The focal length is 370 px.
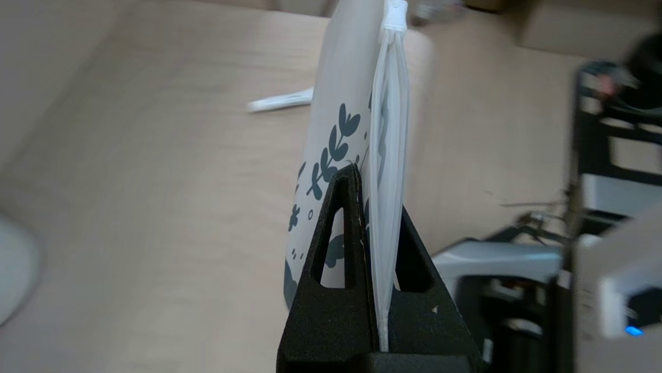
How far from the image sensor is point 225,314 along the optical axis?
254mm

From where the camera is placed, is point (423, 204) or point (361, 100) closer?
point (361, 100)

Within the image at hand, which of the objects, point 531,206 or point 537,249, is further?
point 531,206

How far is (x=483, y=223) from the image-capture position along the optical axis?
110.0 cm

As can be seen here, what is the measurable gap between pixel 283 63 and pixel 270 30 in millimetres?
55

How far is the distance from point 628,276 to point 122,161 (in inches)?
19.11

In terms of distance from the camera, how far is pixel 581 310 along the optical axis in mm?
397

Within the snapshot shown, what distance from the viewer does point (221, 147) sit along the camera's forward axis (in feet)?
1.067

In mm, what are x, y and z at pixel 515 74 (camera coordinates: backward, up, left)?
(-1386, 424, -699)

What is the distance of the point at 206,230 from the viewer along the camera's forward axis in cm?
28.6

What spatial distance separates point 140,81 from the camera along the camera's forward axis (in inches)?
14.56

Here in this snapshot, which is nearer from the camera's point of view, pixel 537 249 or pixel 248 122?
pixel 248 122

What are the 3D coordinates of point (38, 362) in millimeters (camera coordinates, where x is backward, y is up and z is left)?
(-243, -119, 199)

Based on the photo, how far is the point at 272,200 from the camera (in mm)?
297

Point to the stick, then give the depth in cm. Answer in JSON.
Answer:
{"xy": [279, 100], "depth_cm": 33.6}

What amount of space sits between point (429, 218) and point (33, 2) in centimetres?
100.0

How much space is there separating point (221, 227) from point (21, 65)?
24.8 centimetres

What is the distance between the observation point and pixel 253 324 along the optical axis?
0.821 feet
